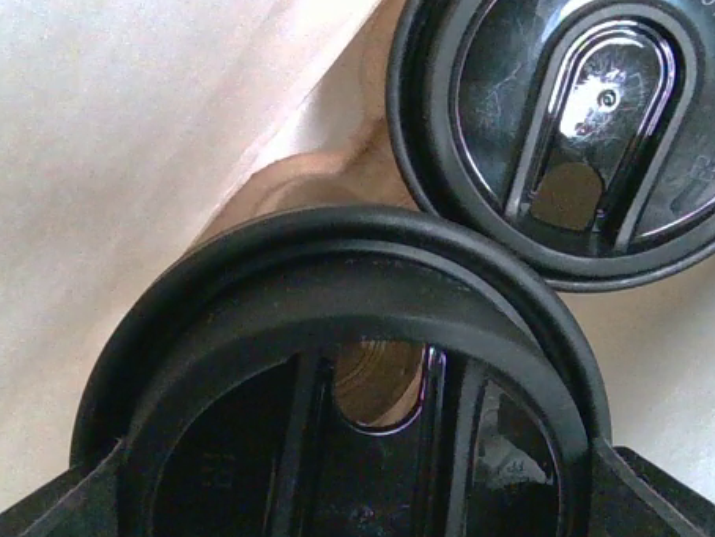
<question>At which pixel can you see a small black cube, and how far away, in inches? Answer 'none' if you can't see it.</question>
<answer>none</answer>
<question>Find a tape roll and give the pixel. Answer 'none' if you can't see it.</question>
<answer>none</answer>
<question>Tell me how far it is between the spot at pixel <463, 446> and the round black lid located at <344, 435>. Use inches. Answer 'none' if you can't see it.</question>
<answer>Around 0.7 inches</answer>
<question>So how far is the spot at pixel <703, 444> from the spot at pixel <654, 13>? Use inches.</question>
<answer>Around 6.3 inches</answer>
